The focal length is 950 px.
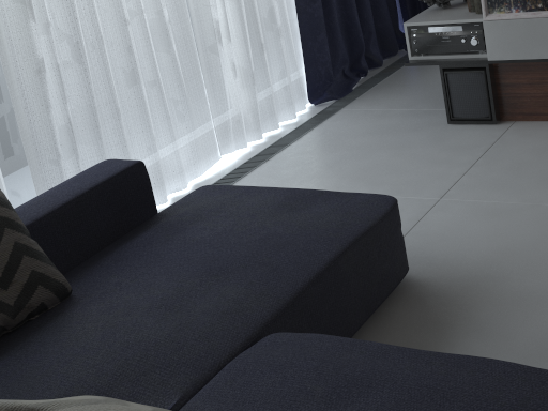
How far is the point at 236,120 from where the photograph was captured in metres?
4.71

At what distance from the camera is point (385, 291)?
299 cm

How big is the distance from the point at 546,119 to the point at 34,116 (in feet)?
7.46

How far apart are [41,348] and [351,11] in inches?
138

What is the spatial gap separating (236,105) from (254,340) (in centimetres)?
242

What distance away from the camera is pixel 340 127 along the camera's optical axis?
4824 millimetres

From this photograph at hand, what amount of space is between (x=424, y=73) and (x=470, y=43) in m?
1.12

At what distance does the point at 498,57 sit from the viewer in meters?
4.25

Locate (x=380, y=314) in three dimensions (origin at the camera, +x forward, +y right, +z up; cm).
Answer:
(300, 33, -33)

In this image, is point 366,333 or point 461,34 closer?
point 366,333

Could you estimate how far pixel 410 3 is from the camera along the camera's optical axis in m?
5.99

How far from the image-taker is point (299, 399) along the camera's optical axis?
2.08m

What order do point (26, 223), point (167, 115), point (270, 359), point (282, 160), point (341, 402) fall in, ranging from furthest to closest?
point (282, 160) → point (167, 115) → point (26, 223) → point (270, 359) → point (341, 402)

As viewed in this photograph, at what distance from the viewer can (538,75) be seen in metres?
4.24

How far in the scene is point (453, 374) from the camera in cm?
207

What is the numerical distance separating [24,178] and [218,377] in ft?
6.35

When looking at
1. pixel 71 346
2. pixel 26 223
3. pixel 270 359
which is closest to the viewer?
pixel 270 359

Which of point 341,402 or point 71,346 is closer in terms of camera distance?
point 341,402

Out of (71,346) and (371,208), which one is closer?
(71,346)

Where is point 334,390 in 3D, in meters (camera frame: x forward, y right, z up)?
(2.09, 0.13, -0.39)

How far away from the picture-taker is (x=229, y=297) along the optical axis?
8.45 ft

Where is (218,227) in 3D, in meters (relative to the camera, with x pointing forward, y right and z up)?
(3.05, -0.17, -0.07)

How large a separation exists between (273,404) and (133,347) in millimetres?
468
